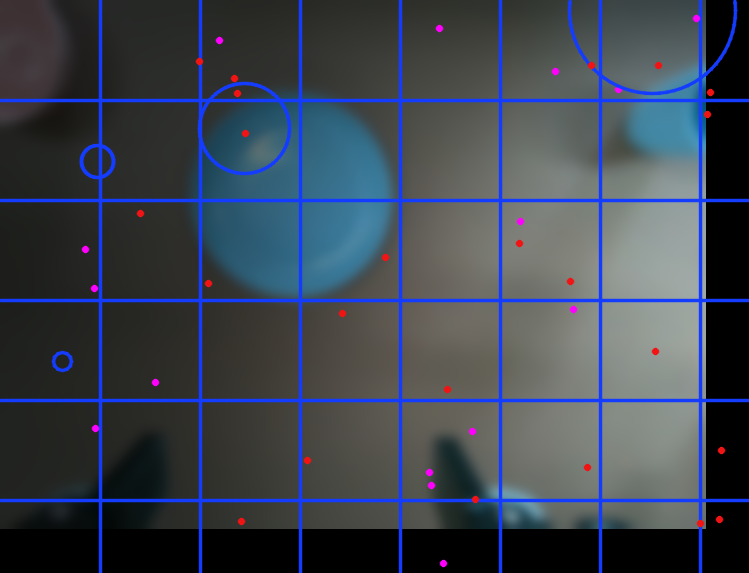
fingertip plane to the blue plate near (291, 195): 32.0 cm
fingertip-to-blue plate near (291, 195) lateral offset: 3.0 cm to the left
